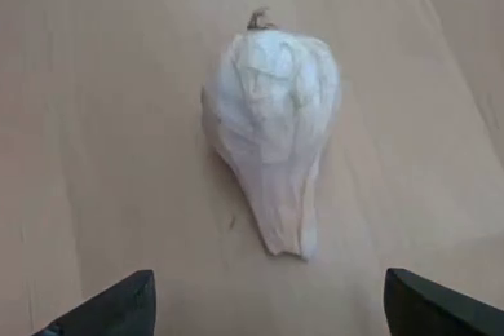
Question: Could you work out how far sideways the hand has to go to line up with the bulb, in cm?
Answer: 0.2 centimeters right.

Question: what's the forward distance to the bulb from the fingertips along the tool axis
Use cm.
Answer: 1.5 centimeters.

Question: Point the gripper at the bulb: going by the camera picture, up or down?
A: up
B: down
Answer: A

